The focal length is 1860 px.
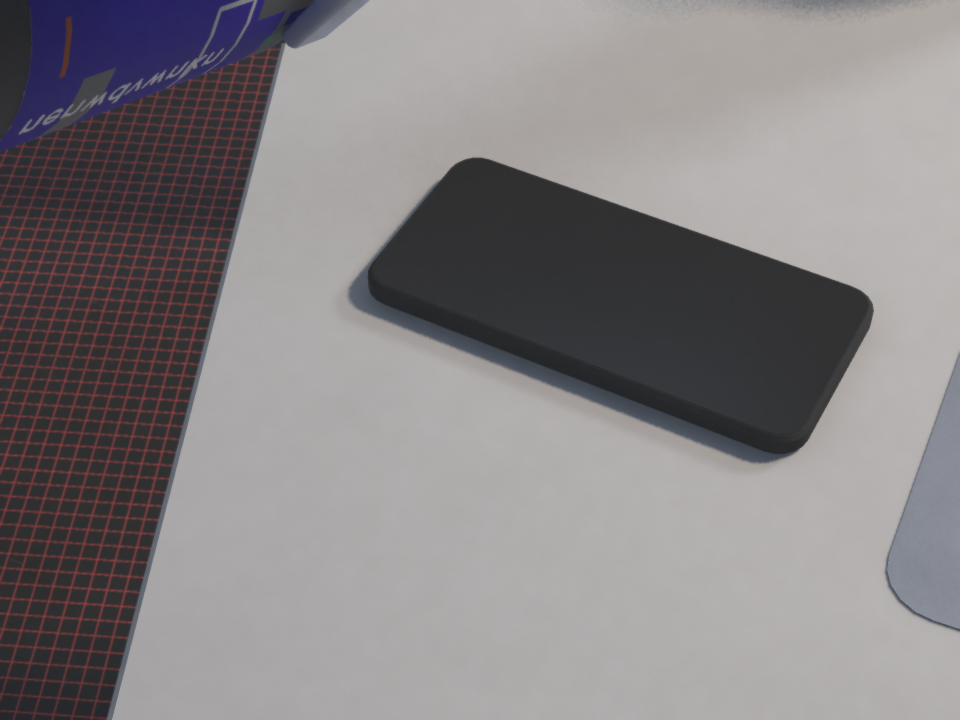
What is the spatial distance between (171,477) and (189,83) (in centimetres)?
112.7

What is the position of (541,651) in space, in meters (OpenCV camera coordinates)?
(0.017, 0.081, 0.516)

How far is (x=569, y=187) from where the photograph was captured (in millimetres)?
634

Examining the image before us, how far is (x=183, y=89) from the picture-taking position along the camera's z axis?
1635mm

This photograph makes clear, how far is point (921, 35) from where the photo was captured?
0.704 metres

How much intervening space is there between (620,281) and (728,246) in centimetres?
4.0

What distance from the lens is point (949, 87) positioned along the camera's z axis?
0.682 m

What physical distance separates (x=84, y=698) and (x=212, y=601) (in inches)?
28.40

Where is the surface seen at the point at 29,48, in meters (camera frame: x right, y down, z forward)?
(-0.067, -0.046, 0.277)

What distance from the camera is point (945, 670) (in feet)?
1.676

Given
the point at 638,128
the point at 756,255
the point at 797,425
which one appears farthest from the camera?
the point at 638,128

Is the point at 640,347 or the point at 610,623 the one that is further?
the point at 640,347

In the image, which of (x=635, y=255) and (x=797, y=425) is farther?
(x=635, y=255)

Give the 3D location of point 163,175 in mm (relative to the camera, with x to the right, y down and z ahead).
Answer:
(-265, -154, 1558)

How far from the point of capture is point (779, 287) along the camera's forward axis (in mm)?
601

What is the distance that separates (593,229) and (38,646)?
0.739 metres

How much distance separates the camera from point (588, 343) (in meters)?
0.584

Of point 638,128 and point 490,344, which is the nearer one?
point 490,344

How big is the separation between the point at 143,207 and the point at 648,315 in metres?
1.001

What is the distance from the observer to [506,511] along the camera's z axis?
0.549 meters

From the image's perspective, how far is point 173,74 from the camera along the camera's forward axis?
320mm

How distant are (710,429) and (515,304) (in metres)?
0.076

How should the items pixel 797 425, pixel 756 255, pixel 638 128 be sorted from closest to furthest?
pixel 797 425, pixel 756 255, pixel 638 128
